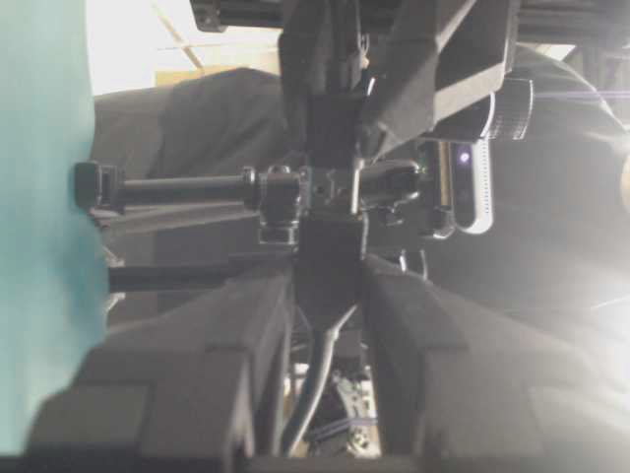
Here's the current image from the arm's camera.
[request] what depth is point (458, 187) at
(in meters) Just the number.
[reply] 0.513
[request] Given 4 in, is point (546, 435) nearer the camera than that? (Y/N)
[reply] Y
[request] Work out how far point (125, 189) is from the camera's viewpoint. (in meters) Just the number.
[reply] 0.572
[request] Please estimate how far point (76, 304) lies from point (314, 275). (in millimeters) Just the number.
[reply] 348
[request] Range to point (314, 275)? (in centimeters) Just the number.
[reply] 16.1
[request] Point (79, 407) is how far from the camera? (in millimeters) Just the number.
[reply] 71
